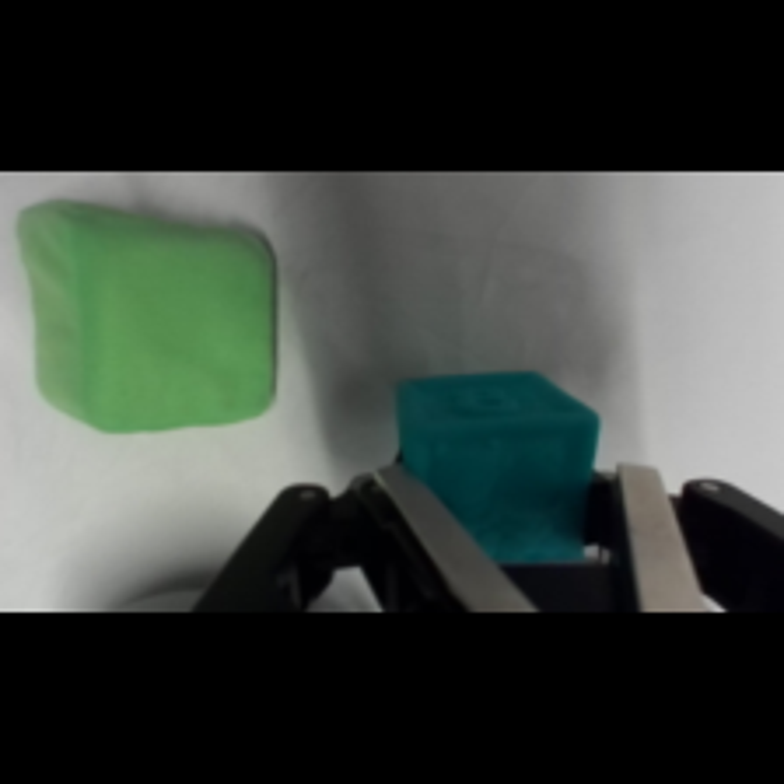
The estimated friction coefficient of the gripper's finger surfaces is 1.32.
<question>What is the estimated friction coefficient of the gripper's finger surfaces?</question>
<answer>1.32</answer>
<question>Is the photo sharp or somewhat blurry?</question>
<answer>Somewhat blurry</answer>
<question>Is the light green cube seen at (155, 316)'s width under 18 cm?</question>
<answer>yes</answer>
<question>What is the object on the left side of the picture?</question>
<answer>It is a light green block with rounded edges.</answer>
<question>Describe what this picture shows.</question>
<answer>A robot gripper holds a teal cube between its fingers above a pale surface, with a light green block off to the left.</answer>
